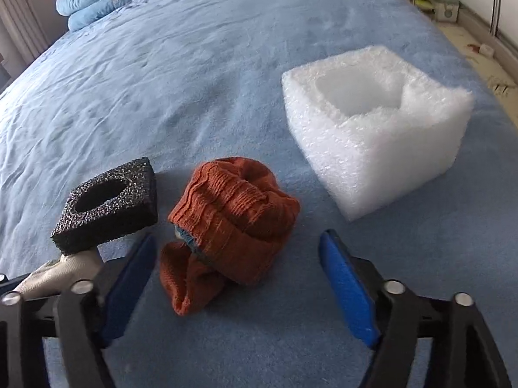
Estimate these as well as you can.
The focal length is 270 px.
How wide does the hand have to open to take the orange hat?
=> approximately 54 millimetres
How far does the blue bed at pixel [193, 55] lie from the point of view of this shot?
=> approximately 339 millimetres
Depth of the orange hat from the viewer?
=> approximately 116 millimetres
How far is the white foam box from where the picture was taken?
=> approximately 99 millimetres
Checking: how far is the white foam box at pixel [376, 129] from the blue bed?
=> approximately 298 millimetres
